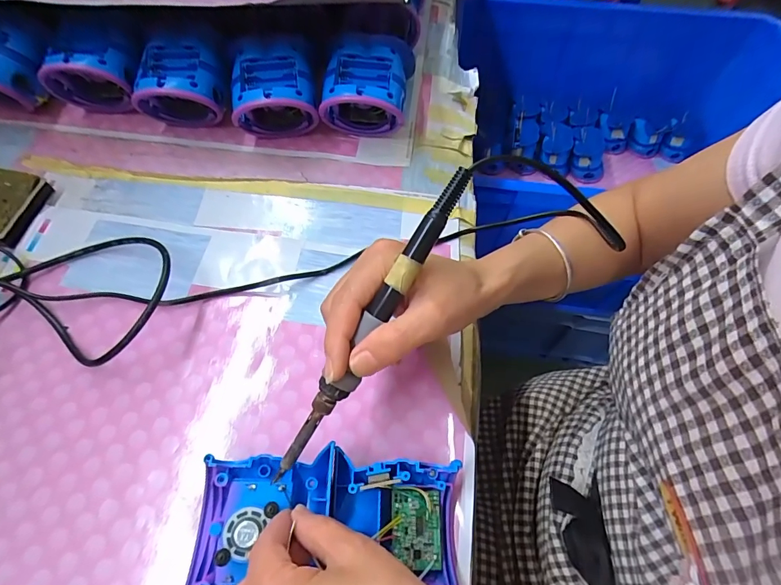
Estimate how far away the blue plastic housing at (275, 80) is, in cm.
40.3
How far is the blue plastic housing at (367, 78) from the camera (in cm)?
40.6
